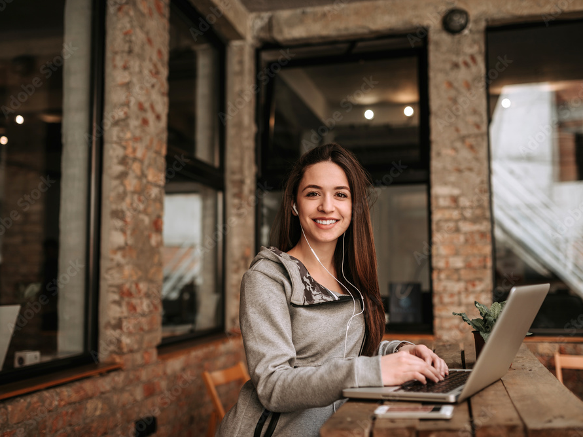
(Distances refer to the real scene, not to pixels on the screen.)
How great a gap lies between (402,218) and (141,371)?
9.40 ft

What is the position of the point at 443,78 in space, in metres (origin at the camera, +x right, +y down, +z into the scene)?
(1.39, -1.28, 4.91)

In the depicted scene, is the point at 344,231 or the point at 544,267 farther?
the point at 544,267

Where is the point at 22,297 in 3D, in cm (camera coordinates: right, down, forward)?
(-180, 53, 363)

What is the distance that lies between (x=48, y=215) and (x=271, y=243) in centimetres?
253

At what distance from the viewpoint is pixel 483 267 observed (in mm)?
4714

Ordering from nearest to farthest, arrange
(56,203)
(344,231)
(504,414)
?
(504,414)
(344,231)
(56,203)

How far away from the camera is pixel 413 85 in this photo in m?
5.26

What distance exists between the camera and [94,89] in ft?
11.1

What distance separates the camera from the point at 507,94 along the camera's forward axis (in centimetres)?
500

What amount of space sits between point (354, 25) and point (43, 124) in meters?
3.21

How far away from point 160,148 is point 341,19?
7.94ft

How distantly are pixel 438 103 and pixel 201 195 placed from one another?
2314 millimetres

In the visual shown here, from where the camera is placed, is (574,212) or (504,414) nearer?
(504,414)

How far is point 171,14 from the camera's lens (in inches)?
172

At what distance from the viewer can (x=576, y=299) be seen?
15.3ft

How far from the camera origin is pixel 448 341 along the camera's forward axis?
104 inches

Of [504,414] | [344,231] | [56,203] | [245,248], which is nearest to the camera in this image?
[504,414]

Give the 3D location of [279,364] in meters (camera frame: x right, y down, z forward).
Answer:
(-0.03, 0.40, 1.48)

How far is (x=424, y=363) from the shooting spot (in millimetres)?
1429

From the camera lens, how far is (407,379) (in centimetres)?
138

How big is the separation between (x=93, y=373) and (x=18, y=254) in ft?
10.5

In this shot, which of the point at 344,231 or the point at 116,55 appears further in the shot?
the point at 116,55
